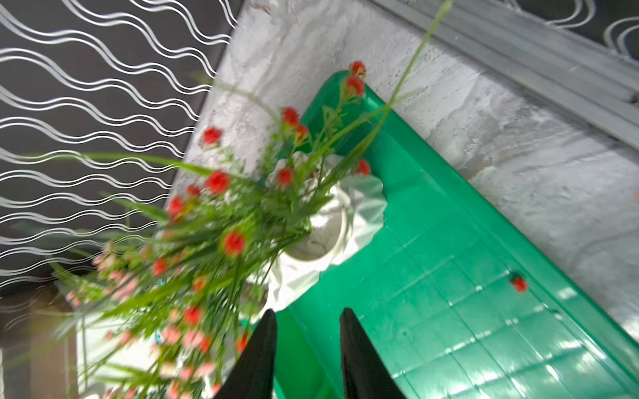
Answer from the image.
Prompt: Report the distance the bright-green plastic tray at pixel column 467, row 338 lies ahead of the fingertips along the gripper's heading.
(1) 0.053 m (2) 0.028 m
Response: 1

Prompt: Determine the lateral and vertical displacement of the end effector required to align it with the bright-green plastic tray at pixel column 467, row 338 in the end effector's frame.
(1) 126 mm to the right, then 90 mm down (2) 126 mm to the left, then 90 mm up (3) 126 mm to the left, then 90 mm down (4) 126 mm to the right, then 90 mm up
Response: 1

